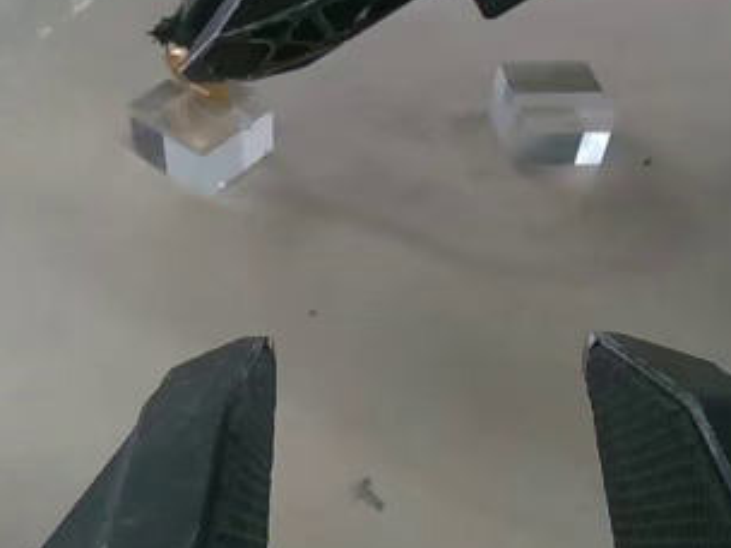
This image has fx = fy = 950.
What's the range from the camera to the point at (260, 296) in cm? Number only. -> 23.9
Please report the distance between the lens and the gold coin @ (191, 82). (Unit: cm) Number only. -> 27.1
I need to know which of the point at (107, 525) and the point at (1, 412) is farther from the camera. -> point at (1, 412)
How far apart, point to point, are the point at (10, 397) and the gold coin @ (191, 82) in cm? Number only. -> 10.5
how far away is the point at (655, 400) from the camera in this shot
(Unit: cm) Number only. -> 8.3
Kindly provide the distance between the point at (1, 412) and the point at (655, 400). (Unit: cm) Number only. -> 16.5
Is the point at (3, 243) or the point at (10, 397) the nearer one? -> point at (10, 397)
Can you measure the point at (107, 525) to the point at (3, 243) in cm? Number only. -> 19.5
